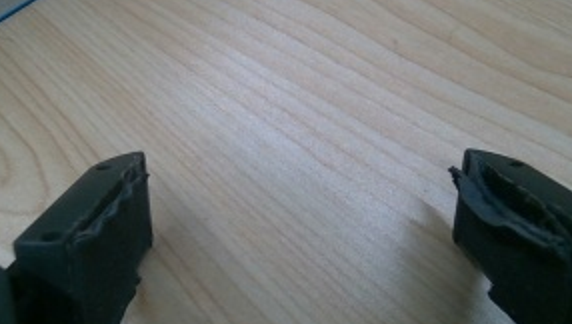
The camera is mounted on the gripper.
How far away from the viewer does the surface at [179, 121] sit?
Approximately 11.9 centimetres
What's the distance to the surface at [203, 277] from the camera position?
Approximately 10.0 centimetres
Please report the distance between the lens and the surface at [349, 37].
Approximately 13.6 centimetres
Estimate the camera's range to the surface at [159, 129].
Approximately 11.8 centimetres
Please compute the straight-line distance between the surface at [179, 121] and the surface at [433, 31].
Approximately 8.4 centimetres
